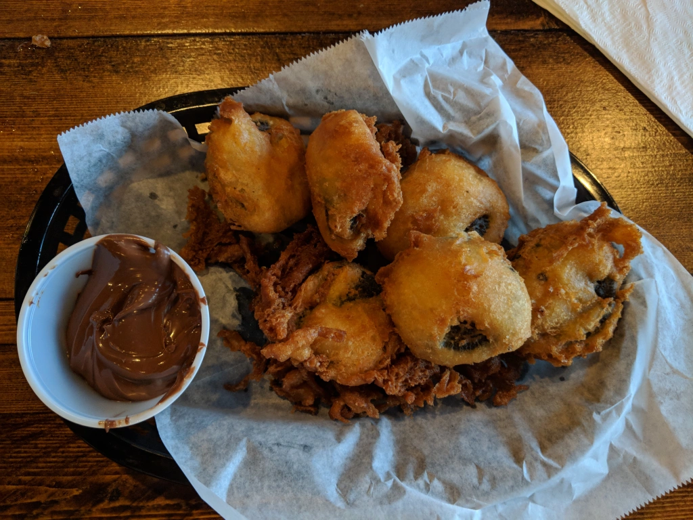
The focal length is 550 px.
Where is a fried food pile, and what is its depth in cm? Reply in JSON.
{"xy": [396, 278], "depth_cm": 20.8}
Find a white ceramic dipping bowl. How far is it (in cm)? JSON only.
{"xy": [54, 346], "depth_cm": 19.7}
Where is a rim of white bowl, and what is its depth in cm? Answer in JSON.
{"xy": [41, 385], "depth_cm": 18.6}
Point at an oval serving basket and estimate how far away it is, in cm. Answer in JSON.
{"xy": [73, 229], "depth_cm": 23.3}
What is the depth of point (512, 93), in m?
0.24
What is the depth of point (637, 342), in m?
0.23
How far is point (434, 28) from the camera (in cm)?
22.5
